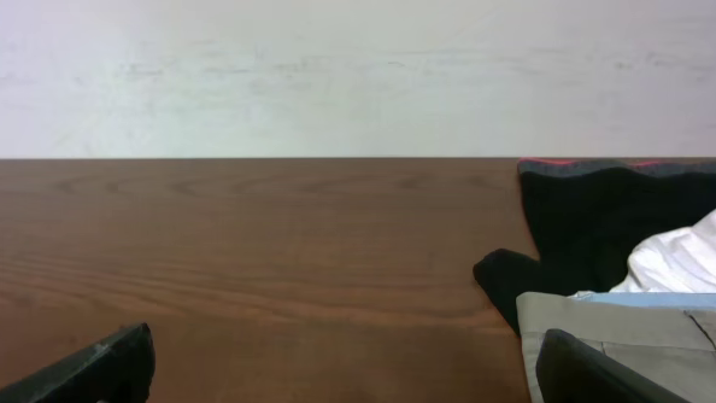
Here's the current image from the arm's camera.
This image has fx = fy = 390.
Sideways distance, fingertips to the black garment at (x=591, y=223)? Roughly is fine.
255 mm to the right.
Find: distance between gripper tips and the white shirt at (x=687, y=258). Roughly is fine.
357 mm.
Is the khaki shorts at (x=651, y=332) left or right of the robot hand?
Right.
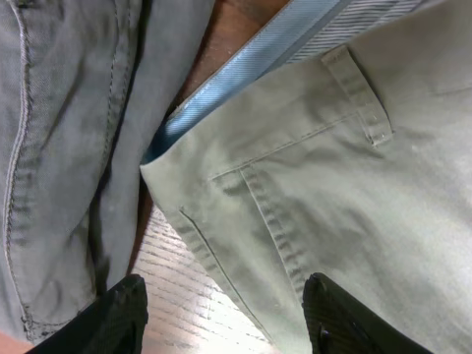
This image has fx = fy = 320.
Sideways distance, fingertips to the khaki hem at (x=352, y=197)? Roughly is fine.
68 mm to the right.
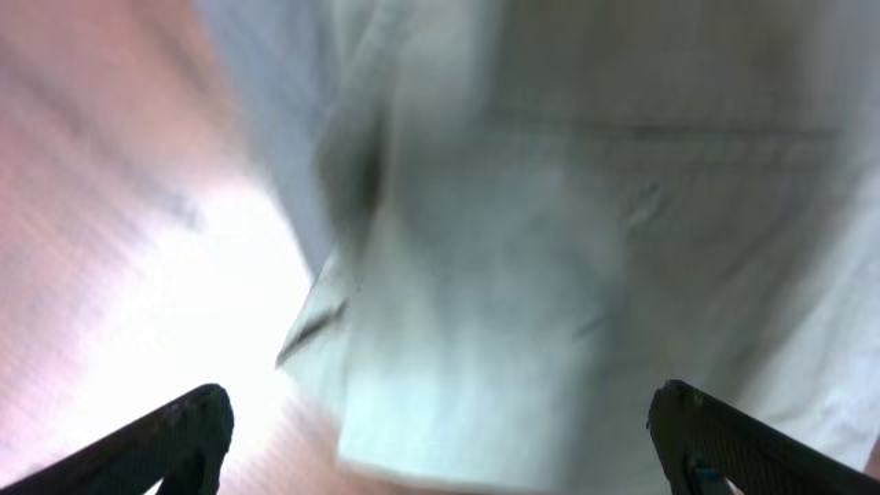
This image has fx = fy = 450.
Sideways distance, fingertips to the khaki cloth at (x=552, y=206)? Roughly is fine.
37 mm to the right.
